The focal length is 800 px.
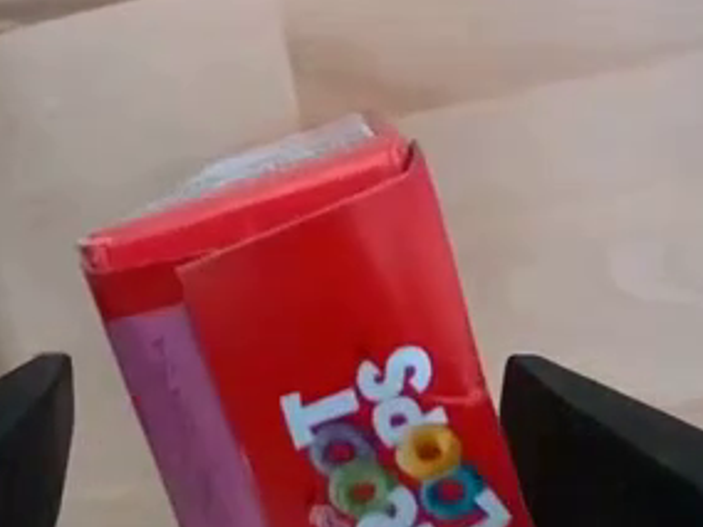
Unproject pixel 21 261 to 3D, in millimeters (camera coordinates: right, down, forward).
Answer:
(-92, -1, 213)

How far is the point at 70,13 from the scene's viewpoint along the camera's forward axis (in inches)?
7.88

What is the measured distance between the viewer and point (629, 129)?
0.715 ft

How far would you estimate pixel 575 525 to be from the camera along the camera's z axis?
0.306 ft

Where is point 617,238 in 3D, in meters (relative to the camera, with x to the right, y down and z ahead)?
(0.069, -0.007, 0.224)

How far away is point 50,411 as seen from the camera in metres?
0.089

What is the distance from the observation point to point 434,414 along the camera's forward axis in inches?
3.74

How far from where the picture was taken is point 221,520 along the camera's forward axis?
0.096 m

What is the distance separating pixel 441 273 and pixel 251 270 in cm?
2.2

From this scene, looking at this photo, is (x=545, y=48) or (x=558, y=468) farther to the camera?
(x=545, y=48)

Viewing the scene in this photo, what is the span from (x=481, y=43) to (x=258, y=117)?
60mm

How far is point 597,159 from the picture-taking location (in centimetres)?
21.9

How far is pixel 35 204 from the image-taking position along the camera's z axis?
21.0 cm

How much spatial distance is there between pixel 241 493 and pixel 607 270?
0.155 m

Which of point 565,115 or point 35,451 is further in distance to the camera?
point 565,115

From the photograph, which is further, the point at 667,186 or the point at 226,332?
the point at 667,186

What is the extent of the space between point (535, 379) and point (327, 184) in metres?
0.036

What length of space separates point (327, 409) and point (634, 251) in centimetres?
15.3

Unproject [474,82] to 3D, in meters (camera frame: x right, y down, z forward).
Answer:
(0.030, -0.046, 0.212)

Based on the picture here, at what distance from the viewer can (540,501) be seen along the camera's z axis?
100 millimetres
